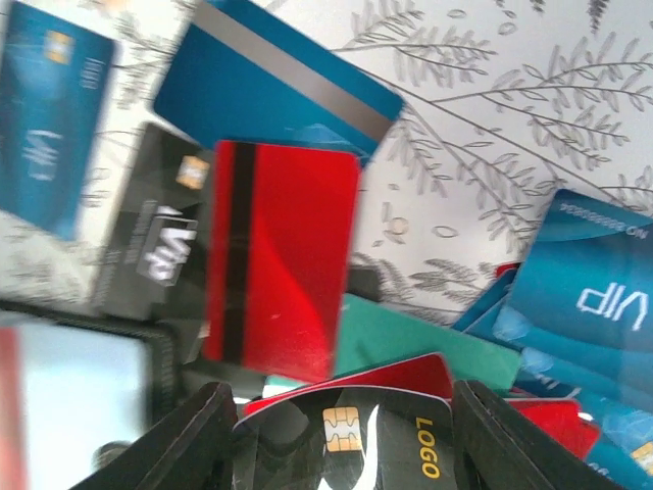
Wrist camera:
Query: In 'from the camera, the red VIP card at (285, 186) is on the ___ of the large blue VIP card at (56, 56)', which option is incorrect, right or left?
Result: left
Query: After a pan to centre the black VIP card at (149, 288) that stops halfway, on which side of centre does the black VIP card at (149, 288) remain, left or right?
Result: left
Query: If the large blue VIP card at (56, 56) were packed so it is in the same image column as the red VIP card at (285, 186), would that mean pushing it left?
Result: no
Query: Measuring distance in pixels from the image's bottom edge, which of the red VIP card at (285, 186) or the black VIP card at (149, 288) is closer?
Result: the black VIP card
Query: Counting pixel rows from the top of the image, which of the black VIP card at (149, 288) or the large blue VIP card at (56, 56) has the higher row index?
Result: the black VIP card
